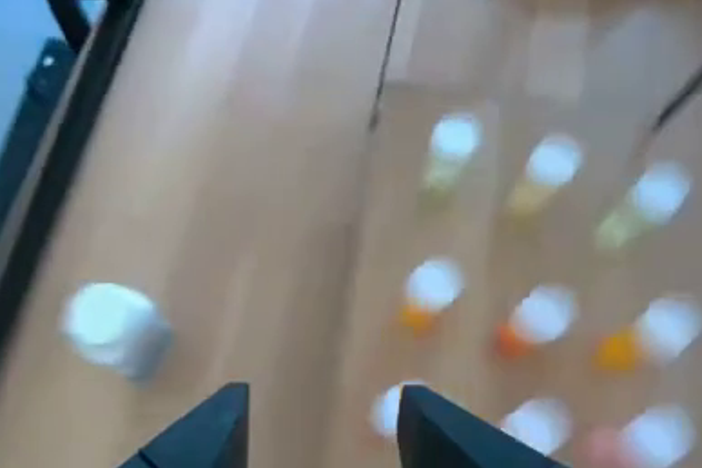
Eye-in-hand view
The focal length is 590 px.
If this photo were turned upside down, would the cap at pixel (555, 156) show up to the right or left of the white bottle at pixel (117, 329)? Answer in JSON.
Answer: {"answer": "left"}
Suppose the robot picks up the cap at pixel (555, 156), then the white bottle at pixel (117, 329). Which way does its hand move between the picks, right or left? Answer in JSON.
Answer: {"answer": "left"}
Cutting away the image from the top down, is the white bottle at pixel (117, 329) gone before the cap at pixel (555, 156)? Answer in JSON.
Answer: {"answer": "no"}
